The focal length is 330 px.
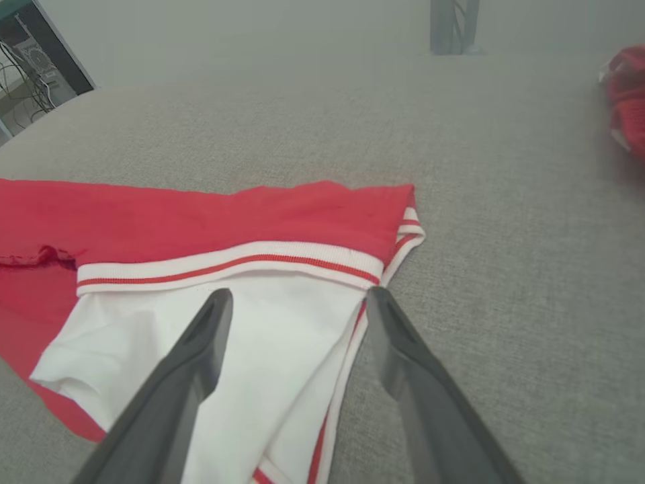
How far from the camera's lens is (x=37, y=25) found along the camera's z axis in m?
1.099

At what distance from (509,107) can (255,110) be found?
0.207 m

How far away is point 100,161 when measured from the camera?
0.319 m

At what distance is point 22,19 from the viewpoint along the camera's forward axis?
1.034m

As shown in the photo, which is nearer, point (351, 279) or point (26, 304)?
point (351, 279)

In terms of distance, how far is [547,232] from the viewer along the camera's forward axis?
0.524ft

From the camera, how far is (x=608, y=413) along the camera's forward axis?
4.44 inches

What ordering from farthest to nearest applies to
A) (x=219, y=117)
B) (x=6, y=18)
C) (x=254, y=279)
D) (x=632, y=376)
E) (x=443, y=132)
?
(x=6, y=18) → (x=219, y=117) → (x=443, y=132) → (x=254, y=279) → (x=632, y=376)

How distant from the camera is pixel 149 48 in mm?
763

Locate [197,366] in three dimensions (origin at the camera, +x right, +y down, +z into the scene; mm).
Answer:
(-28, 28, 71)

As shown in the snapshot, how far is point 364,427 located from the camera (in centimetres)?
12.4

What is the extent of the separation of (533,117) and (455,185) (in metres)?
0.082

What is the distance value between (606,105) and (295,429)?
0.259m

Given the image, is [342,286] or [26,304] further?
[26,304]

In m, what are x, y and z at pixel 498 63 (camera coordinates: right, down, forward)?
(0.140, -0.143, 0.271)

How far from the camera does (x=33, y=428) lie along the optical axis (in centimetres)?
15.2

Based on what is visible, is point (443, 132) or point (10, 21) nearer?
point (443, 132)

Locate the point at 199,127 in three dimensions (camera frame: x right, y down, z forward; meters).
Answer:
(-0.121, -0.113, 0.313)

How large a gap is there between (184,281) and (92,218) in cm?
10.8

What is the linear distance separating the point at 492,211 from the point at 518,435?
101 mm

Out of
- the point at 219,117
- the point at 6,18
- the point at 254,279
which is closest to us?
the point at 254,279

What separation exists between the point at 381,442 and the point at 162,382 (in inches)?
3.47

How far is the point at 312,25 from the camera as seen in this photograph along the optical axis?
604 mm
